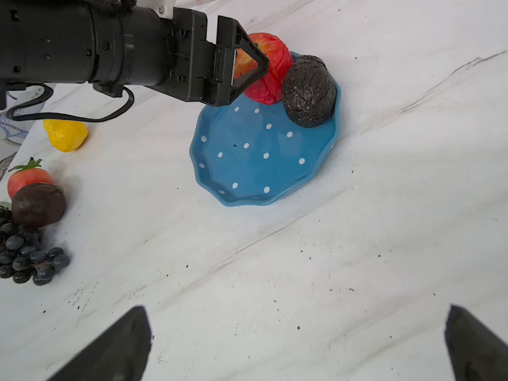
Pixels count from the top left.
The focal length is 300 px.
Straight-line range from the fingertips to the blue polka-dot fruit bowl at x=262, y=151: 10.6 inches.
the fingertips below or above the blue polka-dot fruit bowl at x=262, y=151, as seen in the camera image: Below.
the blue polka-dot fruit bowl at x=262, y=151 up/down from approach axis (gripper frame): 2.5 inches down.
